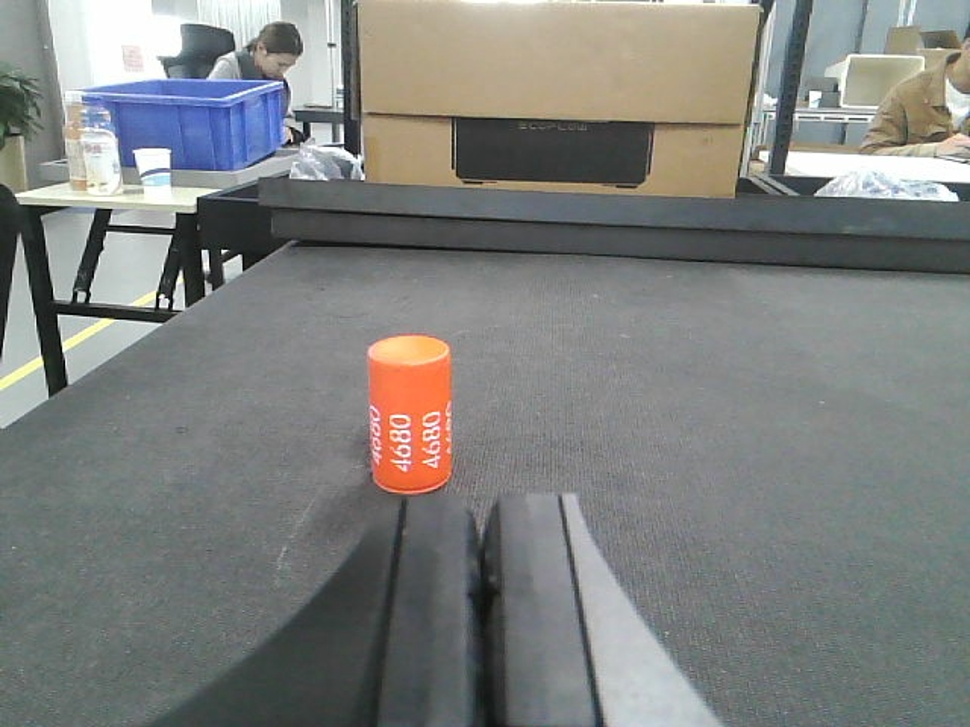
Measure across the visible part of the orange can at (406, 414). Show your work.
True size: about 4.5 cm
Edge pixels: (368, 415), (450, 414)
Size in the image = sqrt((450 - 368)^2 + (415 - 414)^2) = 82 px
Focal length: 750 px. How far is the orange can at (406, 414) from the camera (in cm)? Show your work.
Distance from the camera = focal length * true size / size in the image = 750 * 4.5 / 82 = 41.2 cm
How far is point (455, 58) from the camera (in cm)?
88.6
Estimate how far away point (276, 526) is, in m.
0.391
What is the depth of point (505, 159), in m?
0.929
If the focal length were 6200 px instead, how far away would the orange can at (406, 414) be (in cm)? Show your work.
Distance from the camera = focal length * true size / size in the image = 6200 * 4.5 / 82 = 340.2 cm
